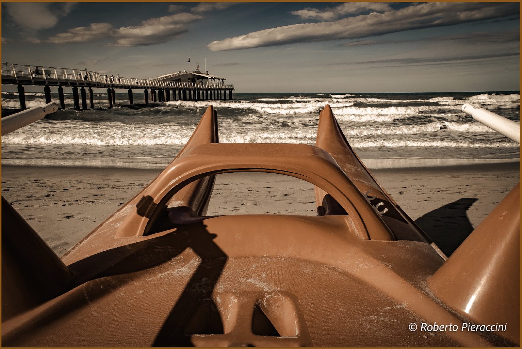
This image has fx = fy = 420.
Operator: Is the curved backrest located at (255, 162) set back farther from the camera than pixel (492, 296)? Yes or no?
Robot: Yes.
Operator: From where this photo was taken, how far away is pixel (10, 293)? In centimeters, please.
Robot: 115.6
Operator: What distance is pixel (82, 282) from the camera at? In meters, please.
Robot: 1.295
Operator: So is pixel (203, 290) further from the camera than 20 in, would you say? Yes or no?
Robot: Yes.
